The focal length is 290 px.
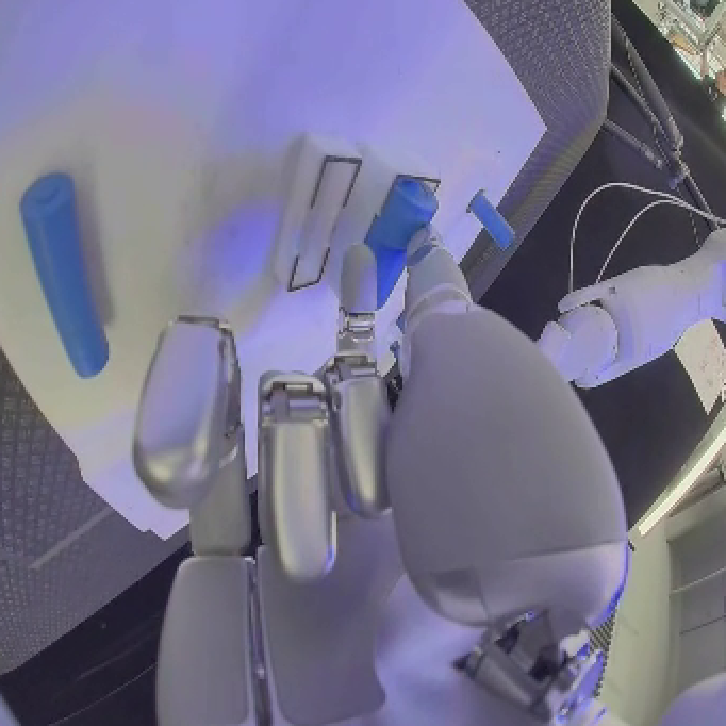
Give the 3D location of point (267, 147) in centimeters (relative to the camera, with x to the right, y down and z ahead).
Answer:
(-3.4, -5.6, 8.3)

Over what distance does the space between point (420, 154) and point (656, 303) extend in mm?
360

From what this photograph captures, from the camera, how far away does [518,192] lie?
313 mm

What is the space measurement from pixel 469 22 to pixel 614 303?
33.3 cm

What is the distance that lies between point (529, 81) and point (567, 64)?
0.069 meters

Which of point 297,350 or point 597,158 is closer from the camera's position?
point 297,350

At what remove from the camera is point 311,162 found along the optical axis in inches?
3.55

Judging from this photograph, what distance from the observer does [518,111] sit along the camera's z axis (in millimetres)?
166

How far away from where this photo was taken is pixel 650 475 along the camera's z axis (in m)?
0.699

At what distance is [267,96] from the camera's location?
0.230 ft

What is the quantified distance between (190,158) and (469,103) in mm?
144

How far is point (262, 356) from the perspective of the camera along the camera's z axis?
0.170 metres

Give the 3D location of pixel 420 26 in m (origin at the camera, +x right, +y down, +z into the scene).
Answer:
(0.018, -0.103, 0.078)

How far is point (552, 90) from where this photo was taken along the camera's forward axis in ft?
0.566

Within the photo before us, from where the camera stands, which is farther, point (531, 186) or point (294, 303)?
point (531, 186)

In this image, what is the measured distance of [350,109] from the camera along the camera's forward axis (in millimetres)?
92
